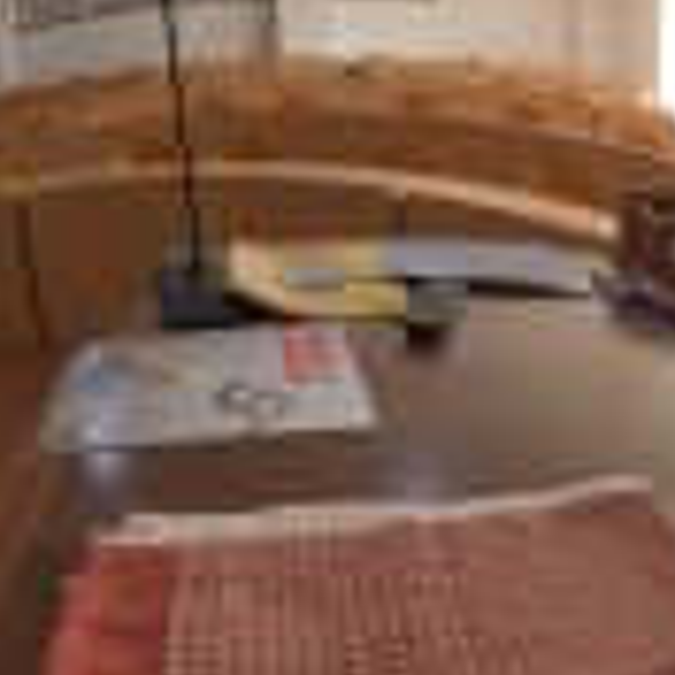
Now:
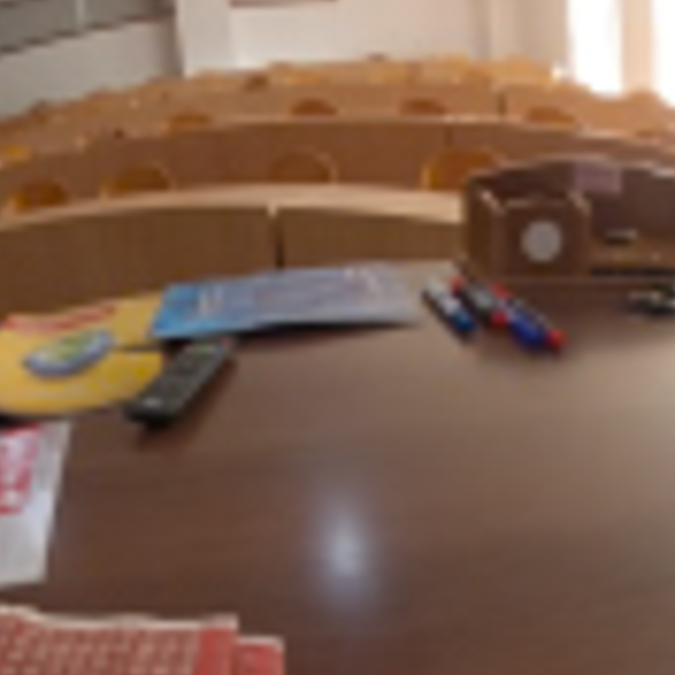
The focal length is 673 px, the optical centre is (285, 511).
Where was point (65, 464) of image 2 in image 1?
[355, 353]
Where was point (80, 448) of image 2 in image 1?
[361, 344]
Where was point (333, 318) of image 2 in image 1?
[532, 283]
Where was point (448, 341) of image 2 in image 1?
[621, 314]
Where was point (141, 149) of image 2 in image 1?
[251, 121]
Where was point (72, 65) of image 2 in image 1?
[171, 33]
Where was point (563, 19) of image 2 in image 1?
[653, 45]
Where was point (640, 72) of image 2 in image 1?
out of view
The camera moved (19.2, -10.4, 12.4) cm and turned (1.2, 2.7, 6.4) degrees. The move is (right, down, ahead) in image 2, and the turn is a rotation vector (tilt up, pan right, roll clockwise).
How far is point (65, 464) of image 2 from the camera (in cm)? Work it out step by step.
Match in image 1: (355, 353)
Lens distortion: too large to triangulate
Estimated depth ≈ 51.0 cm
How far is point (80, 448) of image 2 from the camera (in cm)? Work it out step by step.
Match in image 1: (361, 344)
Lens distortion: too large to triangulate
Estimated depth ≈ 52.5 cm
